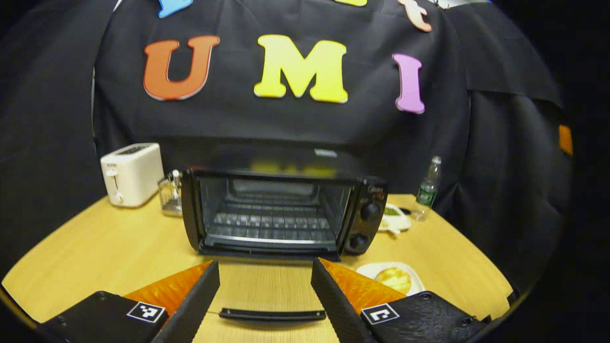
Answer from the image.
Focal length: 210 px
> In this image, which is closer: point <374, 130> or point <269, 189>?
Point <269, 189>.
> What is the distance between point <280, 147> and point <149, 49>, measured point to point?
About 70 cm.
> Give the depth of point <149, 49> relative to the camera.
About 50 cm.
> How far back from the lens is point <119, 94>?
About 52 cm.
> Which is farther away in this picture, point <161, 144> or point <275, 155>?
Point <161, 144>.
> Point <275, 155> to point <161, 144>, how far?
About 50 cm.
